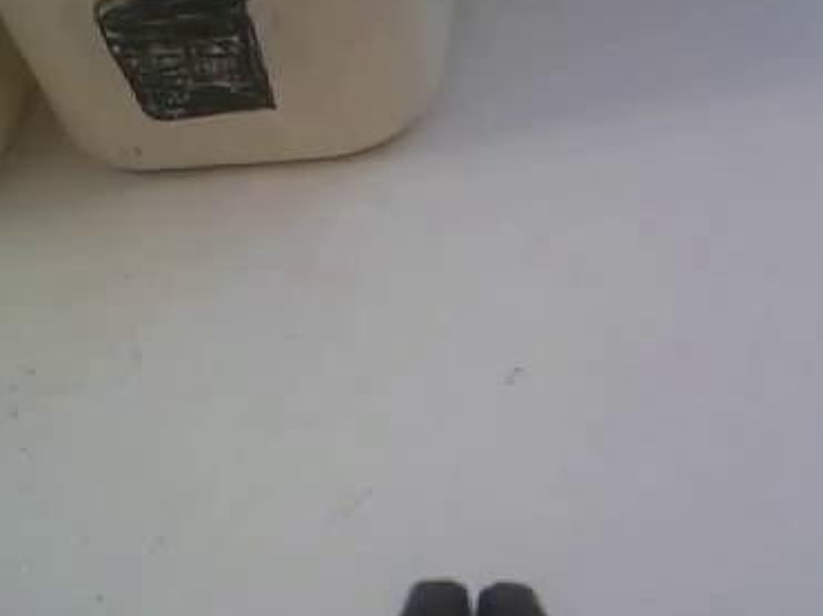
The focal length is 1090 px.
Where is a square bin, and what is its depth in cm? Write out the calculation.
Pixel: (194, 49)
Edges: (7, 24), (449, 24)
Size in the image = 449 − 7 = 442 px
True size ≈ 16.5 cm
Depth = focal length × true size / size in the image = 1090 × 16.5 / 442 = 40.7 cm
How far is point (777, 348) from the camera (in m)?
0.33
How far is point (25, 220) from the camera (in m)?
0.44
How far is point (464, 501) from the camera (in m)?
0.31
